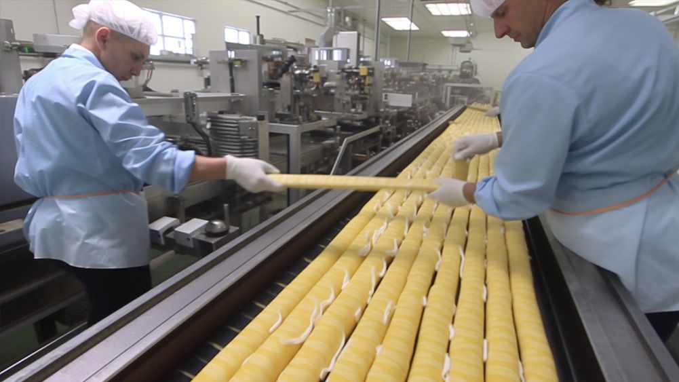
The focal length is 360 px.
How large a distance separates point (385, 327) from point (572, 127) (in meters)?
0.59

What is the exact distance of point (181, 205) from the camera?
1.78 metres

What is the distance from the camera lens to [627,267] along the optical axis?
0.85 metres

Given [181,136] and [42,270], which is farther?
[181,136]

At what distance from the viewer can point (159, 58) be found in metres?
5.13

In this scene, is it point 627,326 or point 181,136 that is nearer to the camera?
point 627,326

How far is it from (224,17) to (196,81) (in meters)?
1.36

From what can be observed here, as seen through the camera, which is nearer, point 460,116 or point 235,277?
point 235,277

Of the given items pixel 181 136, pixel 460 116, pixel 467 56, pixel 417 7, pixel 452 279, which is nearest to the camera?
pixel 452 279

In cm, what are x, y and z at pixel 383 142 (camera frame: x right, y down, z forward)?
(52, -57, 425)

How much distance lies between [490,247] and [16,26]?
196 inches

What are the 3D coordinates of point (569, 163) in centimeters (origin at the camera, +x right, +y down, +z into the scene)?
(55, -6, 86)

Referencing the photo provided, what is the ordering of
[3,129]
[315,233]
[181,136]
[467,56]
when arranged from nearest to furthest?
[315,233], [3,129], [181,136], [467,56]

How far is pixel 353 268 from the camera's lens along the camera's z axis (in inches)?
38.7

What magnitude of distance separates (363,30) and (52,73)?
1131 centimetres

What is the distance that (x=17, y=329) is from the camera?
4.88 ft

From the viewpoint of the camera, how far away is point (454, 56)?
12.2m

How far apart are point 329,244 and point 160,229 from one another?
0.69m

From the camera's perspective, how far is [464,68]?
902 cm

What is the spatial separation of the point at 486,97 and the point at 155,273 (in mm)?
9087

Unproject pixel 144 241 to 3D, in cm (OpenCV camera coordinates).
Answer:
(-71, 19, 131)

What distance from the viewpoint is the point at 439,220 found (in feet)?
4.23

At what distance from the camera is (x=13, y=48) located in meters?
1.48
